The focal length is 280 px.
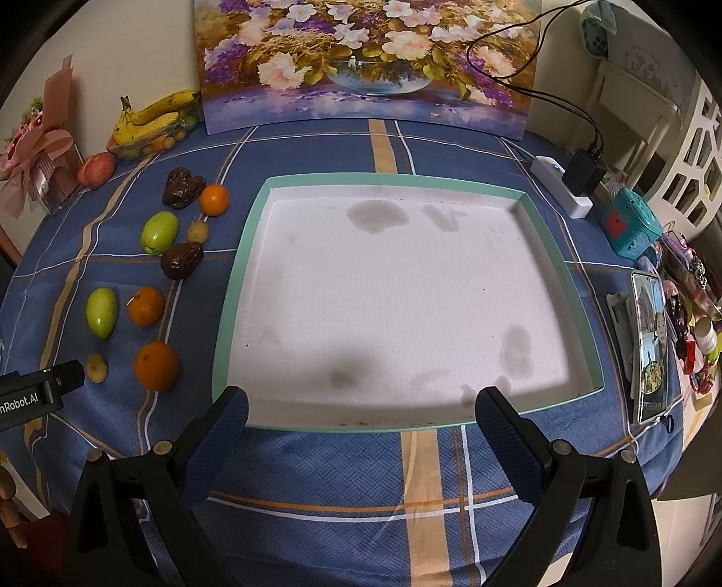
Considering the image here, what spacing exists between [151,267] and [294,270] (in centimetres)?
16.7

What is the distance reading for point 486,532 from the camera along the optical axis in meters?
0.129

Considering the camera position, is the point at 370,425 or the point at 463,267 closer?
the point at 370,425

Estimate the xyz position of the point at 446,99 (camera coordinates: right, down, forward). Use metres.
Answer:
(0.145, -0.354, 0.350)

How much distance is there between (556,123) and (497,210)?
17.45 inches

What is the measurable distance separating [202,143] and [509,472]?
54.5cm

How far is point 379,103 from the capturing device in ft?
1.186

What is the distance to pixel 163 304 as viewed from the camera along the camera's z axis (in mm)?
210

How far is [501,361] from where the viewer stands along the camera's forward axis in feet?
0.639

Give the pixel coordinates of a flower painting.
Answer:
[366, 63]

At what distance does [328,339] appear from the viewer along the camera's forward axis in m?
0.200

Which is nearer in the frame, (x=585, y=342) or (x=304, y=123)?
(x=585, y=342)

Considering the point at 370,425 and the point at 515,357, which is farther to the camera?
the point at 515,357

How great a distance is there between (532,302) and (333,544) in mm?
254

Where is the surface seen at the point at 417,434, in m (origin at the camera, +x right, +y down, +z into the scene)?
(0.039, 0.084, 0.171)

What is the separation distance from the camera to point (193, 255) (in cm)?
21.7

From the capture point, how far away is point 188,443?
0.209 ft

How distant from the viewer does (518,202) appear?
270mm
